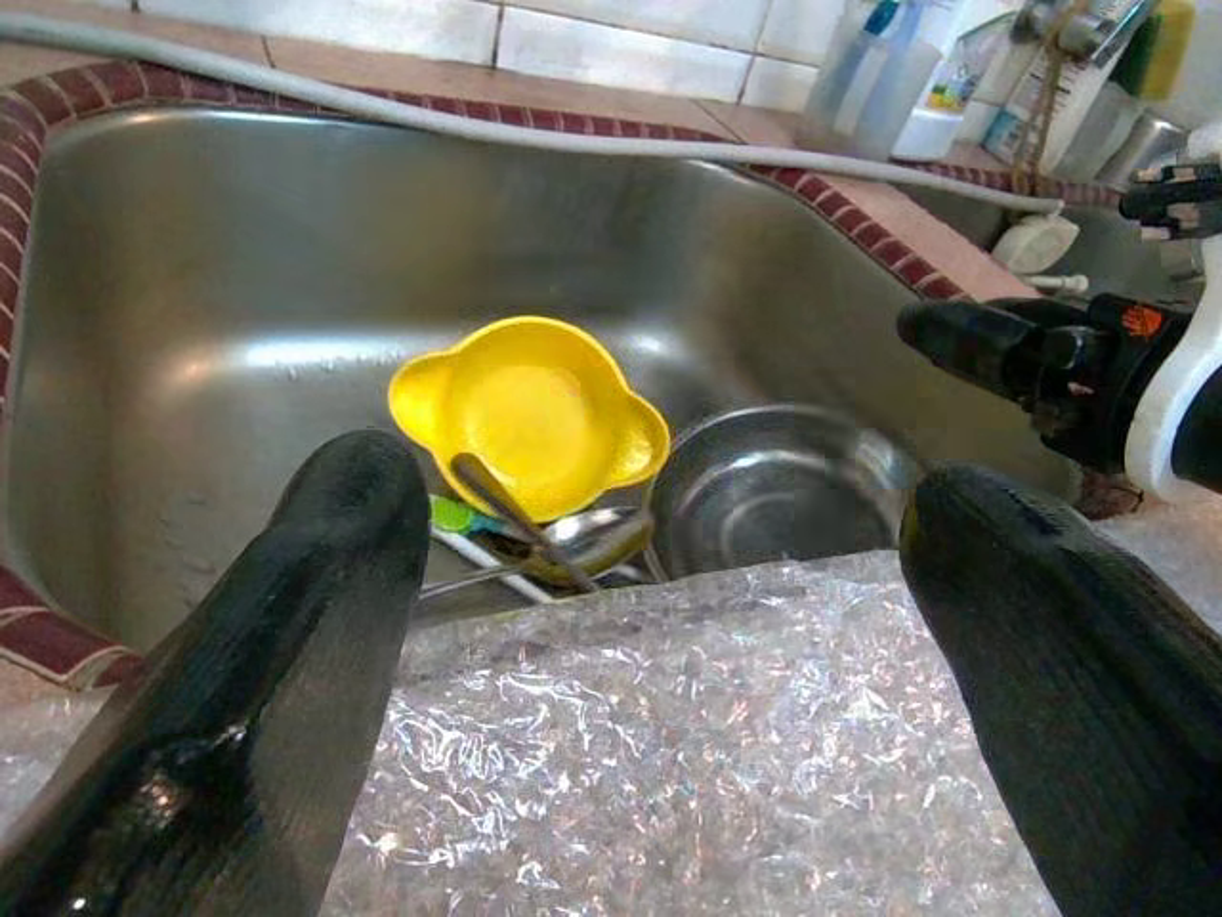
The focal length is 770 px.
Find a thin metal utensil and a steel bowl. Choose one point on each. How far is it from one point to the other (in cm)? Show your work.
Thin metal utensil: pixel (468, 467), depth ≈ 40.3 cm
Steel bowl: pixel (778, 482), depth ≈ 43.9 cm
Gap across the image ≈ 17.0 cm
Depth gap = 43.9 - 40.3 = 3.6 cm
Distance = sqrt(gap across the image^2 + depth gap^2) = sqrt(17.0^2 + 3.6^2) = 17.4 cm
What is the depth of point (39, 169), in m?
0.272
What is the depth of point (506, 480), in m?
0.414
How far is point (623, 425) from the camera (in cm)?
41.7
